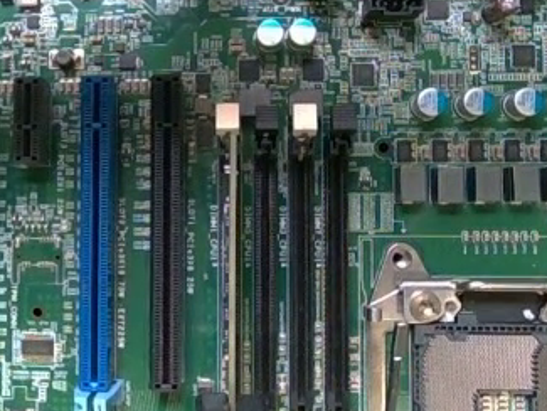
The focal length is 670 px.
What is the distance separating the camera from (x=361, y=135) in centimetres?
20.0

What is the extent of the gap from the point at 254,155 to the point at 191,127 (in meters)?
0.021

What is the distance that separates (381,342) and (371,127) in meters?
0.063

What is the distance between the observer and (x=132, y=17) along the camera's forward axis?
196 millimetres

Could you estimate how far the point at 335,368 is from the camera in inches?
7.80

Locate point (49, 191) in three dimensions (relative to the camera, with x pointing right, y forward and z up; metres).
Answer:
(-0.068, 0.194, 0.004)

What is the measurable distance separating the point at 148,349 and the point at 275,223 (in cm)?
5.3

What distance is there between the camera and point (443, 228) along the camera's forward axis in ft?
0.659

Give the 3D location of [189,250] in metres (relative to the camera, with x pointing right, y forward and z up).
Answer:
(-0.025, 0.196, -0.013)

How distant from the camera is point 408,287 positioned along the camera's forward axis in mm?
196

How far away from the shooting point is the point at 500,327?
20.1 centimetres

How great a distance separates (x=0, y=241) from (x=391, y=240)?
116 millimetres

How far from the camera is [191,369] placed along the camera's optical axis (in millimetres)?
196

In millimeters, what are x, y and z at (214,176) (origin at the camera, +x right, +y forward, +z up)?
(-18, 197, 9)

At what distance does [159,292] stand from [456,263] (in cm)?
8.7

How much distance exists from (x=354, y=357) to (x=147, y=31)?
0.376ft

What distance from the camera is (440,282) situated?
19.9 centimetres

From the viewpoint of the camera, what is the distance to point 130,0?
0.642ft
